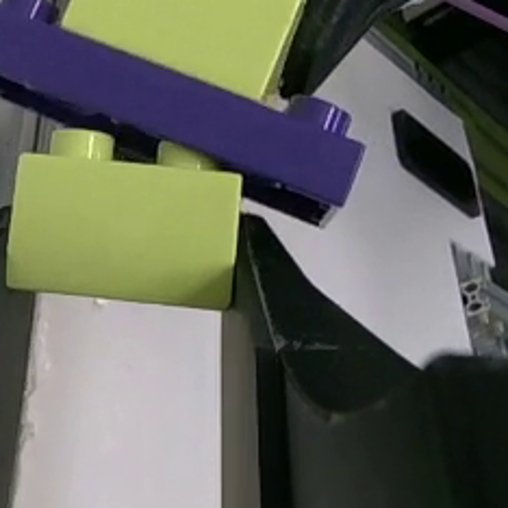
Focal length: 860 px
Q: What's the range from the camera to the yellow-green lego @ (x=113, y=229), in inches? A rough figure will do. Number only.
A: 5
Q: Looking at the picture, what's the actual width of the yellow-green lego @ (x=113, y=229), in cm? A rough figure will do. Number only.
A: 2
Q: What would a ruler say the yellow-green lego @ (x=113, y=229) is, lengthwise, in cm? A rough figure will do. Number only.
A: 3
